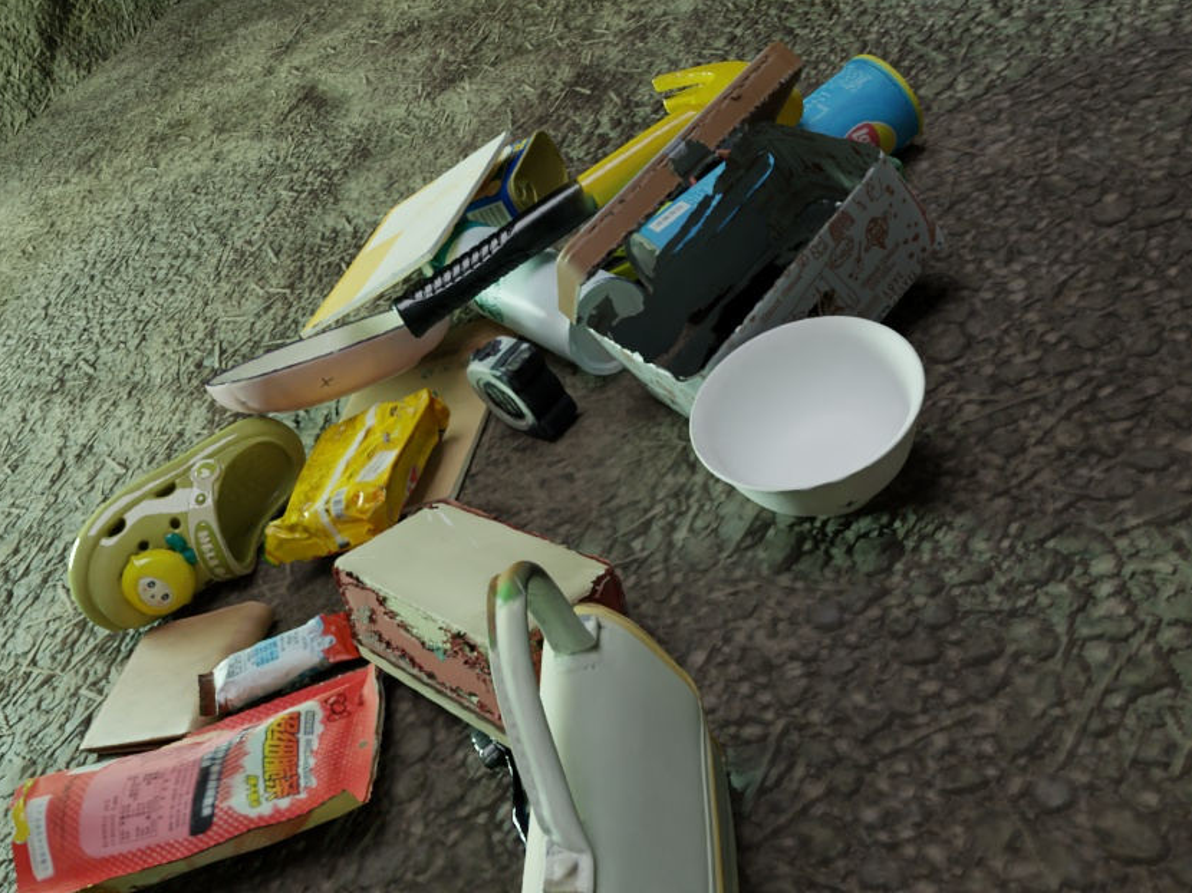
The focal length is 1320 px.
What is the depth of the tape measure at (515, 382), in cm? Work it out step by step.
Edges: (488, 340), (556, 440)
Actual size parallel to the image plane ≈ 7.9 cm
Size in pixels = √((556 − 488)² + (440 − 340)²) = 121 px
Distance from the camera = focal length × actual size ÷ size in pixels = 1320 × 7.9 ÷ 121 = 86.2 cm
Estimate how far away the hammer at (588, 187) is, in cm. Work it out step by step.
Edges: (404, 291), (802, 68)
Actual size parallel to the image plane ≈ 31.1 cm
Size in pixels = √((802 − 404)² + (291 − 68)²) = 456 px
Distance from the camera = focal length × actual size ÷ size in pixels = 1320 × 31.1 ÷ 456 = 90.0 cm
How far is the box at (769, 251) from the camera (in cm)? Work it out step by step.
Edges: (645, 388), (886, 151)
Actual size parallel to the image plane ≈ 19.5 cm
Size in pixels = √((886 − 645)² + (388 − 151)²) = 338 px
Distance from the camera = focal length × actual size ÷ size in pixels = 1320 × 19.5 ÷ 338 = 76.2 cm
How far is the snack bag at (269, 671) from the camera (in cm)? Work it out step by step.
Edges: (199, 699), (351, 631)
Actual size parallel to the image plane ≈ 9.9 cm
Size in pixels = √((351 − 199)² + (699 − 631)²) = 167 px
Distance from the camera = focal length × actual size ÷ size in pixels = 1320 × 9.9 ÷ 167 = 78.3 cm
